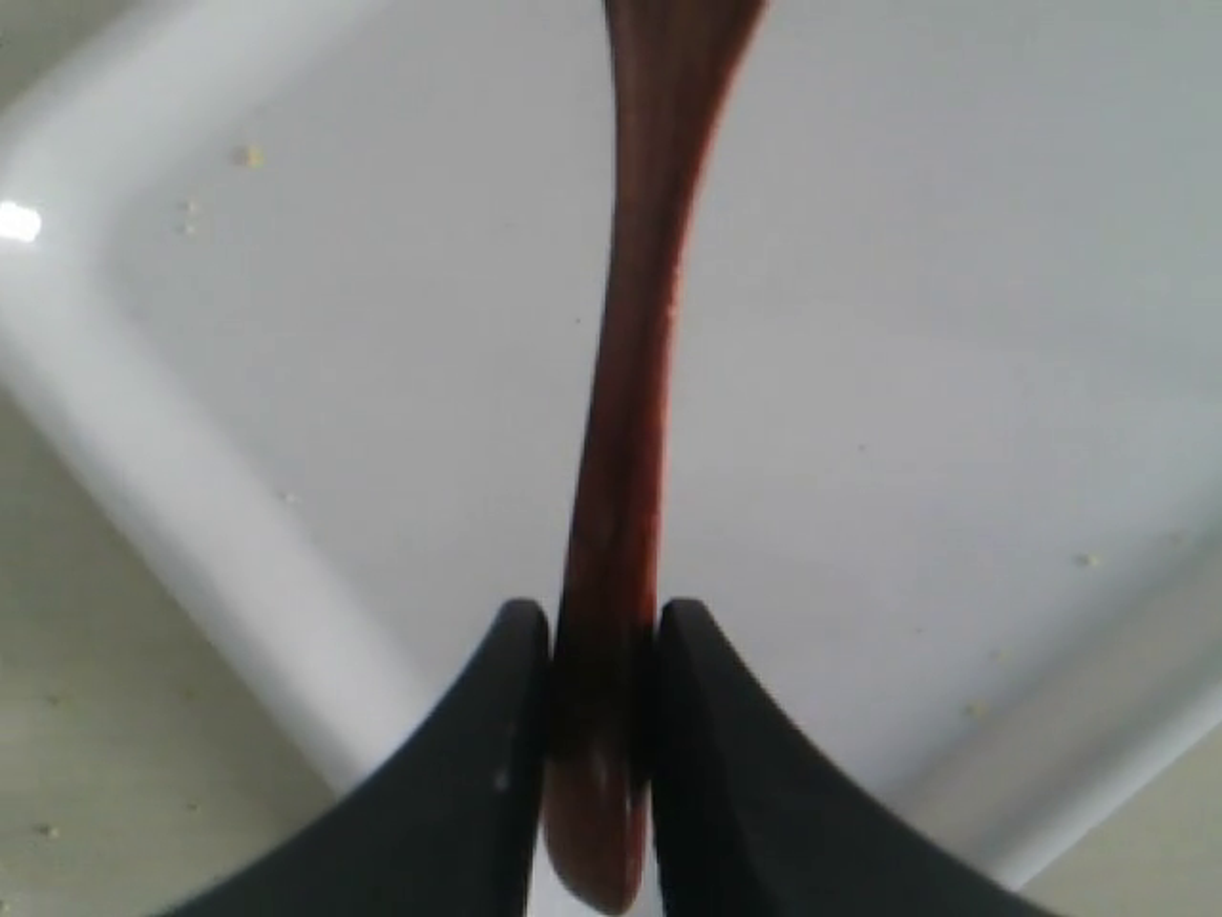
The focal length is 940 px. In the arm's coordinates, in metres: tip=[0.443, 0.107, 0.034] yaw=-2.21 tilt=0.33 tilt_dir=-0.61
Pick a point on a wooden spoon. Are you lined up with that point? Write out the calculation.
Wooden spoon: at (625, 383)
Where the gripper would land: (603, 668)
Gap right in the picture ≈ 0.001 m
Gap up in the picture ≈ 0.037 m
Picture right, in the arm's axes = (cos(yaw), sin(yaw)) = (cos(-2.21), sin(-2.21)) = (-0.597, -0.803)
Picture up, in the arm's axes = (-sin(yaw), cos(yaw)) = (0.803, -0.597)
Move = gap right · picture right + gap up · picture up = 0.001 · (-0.597, -0.803) + 0.037 · (0.803, -0.597) = (0.029, -0.023) m
New position = tip + move = (0.443, 0.107) + (0.029, -0.023) = (0.472, 0.084) m
Distance to move = √(0.029² + (-0.023)²) = 0.037 m
Lined up (within 0.02 m)? 0.037 ≥ 0.02, so no
